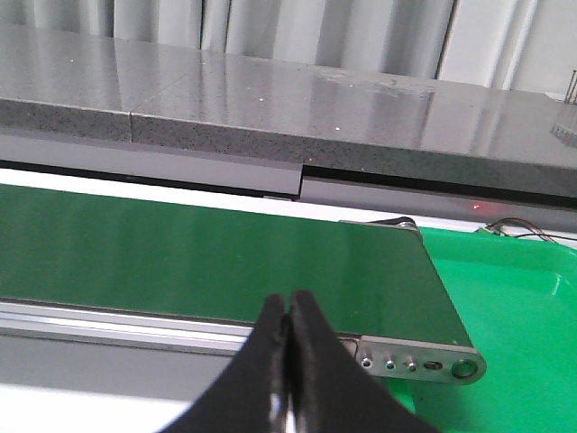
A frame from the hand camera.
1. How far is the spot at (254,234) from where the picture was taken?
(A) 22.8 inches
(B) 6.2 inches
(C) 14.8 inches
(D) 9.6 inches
C
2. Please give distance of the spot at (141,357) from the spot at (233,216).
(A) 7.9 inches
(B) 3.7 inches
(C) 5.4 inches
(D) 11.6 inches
C
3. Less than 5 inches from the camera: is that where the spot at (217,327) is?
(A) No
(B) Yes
A
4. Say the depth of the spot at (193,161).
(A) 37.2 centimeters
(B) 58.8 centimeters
B
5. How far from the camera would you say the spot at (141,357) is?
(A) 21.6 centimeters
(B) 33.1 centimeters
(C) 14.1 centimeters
B
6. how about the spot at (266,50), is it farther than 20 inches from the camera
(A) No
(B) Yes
B
